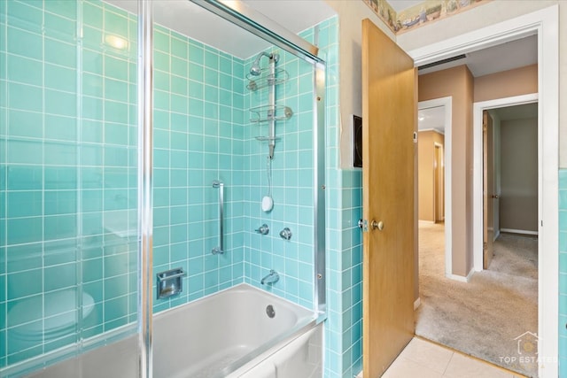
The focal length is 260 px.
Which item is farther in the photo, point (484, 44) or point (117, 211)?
point (484, 44)

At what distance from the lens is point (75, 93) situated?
135 centimetres

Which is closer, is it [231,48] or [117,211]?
[117,211]

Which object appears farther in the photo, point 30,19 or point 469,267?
point 469,267

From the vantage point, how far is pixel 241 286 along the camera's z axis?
2.15 metres

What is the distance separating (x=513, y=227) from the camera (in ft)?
18.7

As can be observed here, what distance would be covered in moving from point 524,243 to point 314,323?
5.44 metres

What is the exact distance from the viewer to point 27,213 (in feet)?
4.09

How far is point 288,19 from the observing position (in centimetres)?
157

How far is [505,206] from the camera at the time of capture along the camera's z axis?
19.0 feet

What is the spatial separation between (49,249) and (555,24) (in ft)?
9.45

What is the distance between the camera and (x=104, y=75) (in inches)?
56.5

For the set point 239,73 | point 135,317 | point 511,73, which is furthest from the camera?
point 511,73

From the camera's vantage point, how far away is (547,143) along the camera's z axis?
4.78 ft

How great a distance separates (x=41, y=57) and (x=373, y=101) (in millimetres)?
1687

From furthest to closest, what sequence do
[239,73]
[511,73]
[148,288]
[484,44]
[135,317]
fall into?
[511,73]
[239,73]
[484,44]
[135,317]
[148,288]

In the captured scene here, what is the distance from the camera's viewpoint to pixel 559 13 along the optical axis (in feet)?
4.72

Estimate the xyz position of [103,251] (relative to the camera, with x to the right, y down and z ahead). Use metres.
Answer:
(-0.97, 0.34, 1.42)

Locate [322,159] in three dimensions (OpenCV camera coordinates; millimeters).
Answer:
(239, -177, 1601)

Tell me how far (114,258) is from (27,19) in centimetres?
121

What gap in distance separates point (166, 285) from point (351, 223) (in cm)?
129

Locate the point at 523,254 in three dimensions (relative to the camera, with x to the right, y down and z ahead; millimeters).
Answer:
(3751, 1026, 4137)

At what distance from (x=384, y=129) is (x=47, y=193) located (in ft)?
6.01
